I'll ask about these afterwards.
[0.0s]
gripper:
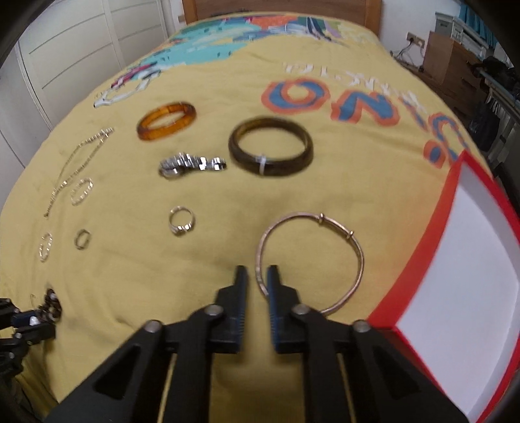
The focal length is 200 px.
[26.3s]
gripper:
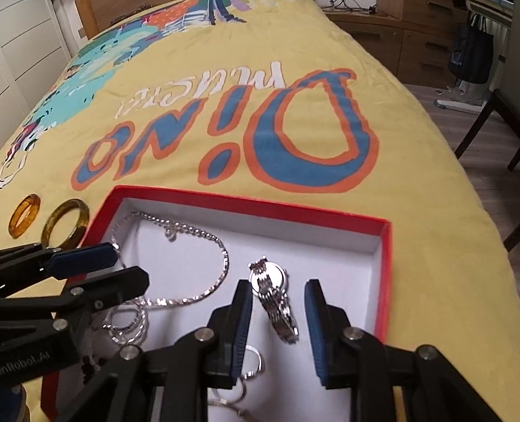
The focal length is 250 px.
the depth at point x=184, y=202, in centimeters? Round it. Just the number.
17

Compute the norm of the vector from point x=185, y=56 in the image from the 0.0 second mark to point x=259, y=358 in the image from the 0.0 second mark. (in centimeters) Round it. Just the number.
69

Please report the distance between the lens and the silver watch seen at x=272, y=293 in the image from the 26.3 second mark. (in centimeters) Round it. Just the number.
15

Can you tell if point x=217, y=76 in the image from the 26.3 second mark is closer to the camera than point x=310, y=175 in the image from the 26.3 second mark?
Nope

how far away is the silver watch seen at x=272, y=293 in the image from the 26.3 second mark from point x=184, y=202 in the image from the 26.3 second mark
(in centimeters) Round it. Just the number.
9

